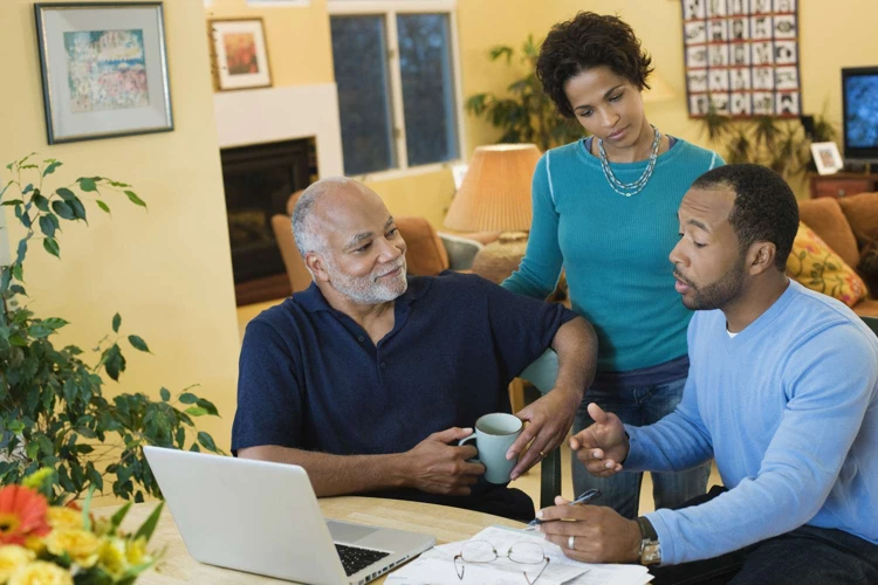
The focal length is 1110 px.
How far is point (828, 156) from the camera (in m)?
7.086
